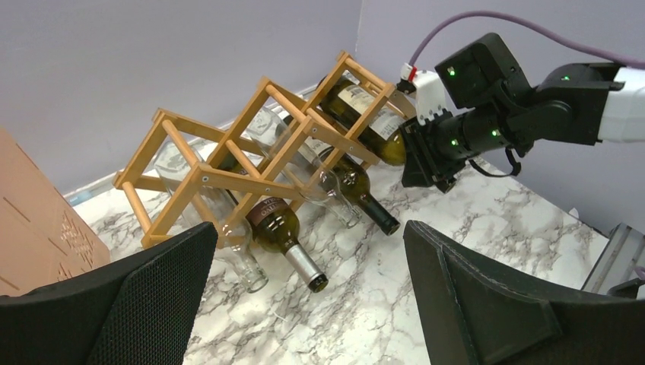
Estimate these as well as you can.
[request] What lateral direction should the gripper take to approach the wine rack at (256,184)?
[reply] Left
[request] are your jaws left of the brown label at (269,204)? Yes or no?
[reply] No
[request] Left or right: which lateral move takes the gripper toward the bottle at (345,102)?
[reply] Right
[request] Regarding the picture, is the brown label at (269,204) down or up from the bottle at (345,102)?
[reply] Down
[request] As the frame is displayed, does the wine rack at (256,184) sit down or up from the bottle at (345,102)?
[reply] Down
